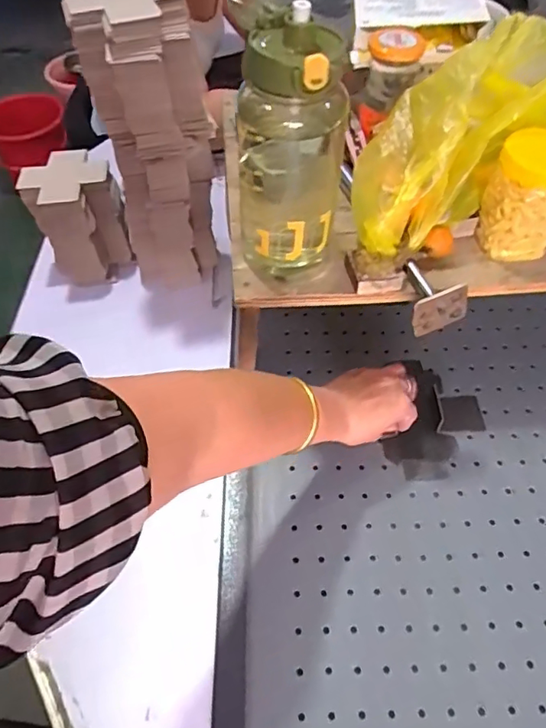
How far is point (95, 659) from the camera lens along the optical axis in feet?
1.664

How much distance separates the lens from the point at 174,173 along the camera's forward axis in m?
0.627

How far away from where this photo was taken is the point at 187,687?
1.629 feet

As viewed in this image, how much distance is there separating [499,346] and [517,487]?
19.1cm

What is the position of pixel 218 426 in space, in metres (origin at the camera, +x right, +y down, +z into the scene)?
(-0.032, 0.036, 0.327)

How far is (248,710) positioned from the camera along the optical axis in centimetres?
47.6

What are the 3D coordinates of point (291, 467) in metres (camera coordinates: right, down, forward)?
(0.020, 0.111, 0.597)

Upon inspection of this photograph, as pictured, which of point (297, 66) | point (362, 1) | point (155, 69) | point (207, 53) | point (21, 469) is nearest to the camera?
point (21, 469)

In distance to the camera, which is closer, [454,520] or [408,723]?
[408,723]

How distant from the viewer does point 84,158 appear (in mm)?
752

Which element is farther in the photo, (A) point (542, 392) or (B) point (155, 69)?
(A) point (542, 392)

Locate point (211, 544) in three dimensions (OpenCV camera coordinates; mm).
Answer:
(-62, 181, 565)

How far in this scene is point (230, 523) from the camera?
1.887ft

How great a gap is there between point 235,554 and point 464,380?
336mm

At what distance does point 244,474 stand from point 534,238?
37.9 cm

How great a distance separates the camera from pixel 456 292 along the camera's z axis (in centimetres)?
47.1

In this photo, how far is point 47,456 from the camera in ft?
0.659

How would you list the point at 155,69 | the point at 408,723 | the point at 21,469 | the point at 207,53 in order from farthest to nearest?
the point at 207,53 → the point at 155,69 → the point at 408,723 → the point at 21,469

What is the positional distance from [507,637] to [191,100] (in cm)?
62.1

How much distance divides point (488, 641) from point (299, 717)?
0.589ft

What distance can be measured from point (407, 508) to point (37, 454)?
452 mm

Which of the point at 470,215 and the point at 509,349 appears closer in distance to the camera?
the point at 470,215

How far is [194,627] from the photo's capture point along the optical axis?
0.522 m
